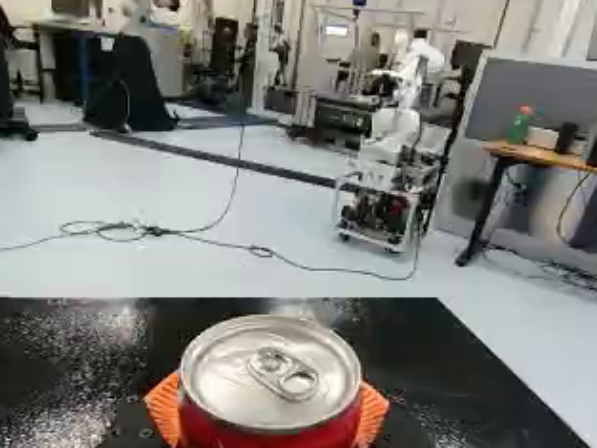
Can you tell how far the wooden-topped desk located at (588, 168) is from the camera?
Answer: Around 253 cm.
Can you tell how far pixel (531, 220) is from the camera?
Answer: Around 324 cm.
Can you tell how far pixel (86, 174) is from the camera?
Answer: Around 358 cm.
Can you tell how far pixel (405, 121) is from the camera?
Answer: Around 272 cm.
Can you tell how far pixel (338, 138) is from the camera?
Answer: Around 618 cm.
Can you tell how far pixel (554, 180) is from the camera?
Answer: Around 313 cm.
